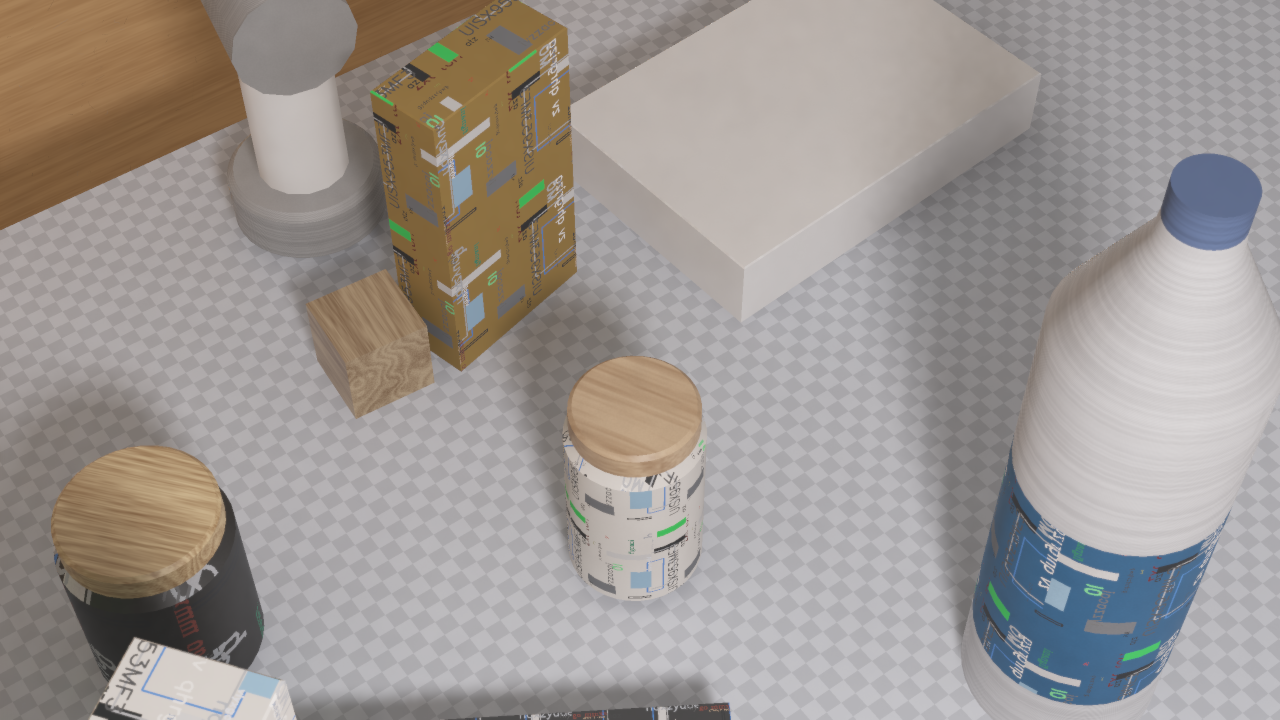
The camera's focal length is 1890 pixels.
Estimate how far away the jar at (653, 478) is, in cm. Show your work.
Physical size: about 6.1 cm
Endpoints: (565, 478), (704, 478)
Size in pixels = 704 - 565 = 139 px
Depth = focal length * physical size / size in pixels = 1890 * 6.1 / 139 = 82.9 cm
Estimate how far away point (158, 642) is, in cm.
80.6
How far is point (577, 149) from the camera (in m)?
1.043
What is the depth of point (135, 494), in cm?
80.1
